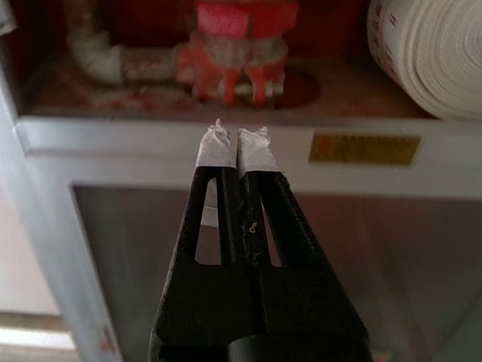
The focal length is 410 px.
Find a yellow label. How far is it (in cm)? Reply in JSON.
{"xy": [363, 148], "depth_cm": 36.1}
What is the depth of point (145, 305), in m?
0.566
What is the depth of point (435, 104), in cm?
36.1
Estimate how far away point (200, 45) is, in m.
0.383
